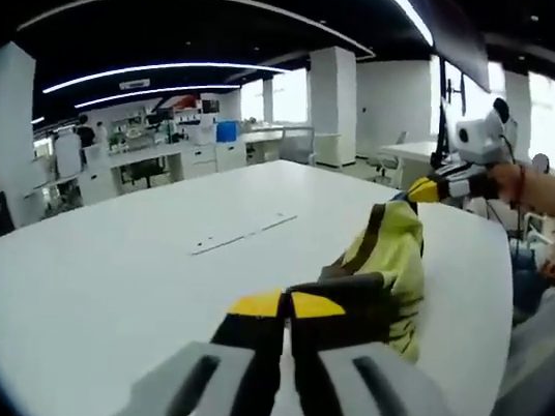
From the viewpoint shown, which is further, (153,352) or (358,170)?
(358,170)

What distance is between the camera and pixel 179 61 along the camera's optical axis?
3550 mm

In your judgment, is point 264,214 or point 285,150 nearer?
point 264,214

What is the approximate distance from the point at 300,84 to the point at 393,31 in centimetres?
279.0

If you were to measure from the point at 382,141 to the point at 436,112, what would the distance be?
141.3 centimetres

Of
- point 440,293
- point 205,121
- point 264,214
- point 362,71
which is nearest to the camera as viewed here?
point 440,293

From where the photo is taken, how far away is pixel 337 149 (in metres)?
3.865

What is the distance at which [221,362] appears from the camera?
0.186 feet

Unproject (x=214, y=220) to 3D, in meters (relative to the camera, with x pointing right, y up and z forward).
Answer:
(-0.169, -0.035, 0.575)

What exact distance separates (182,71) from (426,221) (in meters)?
6.070

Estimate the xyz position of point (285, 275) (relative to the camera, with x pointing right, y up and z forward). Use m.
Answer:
(0.013, -0.119, 0.373)

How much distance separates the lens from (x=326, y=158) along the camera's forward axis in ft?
13.117

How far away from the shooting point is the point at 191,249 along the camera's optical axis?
44.5 centimetres

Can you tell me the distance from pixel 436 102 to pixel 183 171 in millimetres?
4497

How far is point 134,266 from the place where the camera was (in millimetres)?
379

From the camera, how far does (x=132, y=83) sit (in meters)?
3.723

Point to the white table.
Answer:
(98, 289)

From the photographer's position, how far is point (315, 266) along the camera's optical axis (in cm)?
39.3
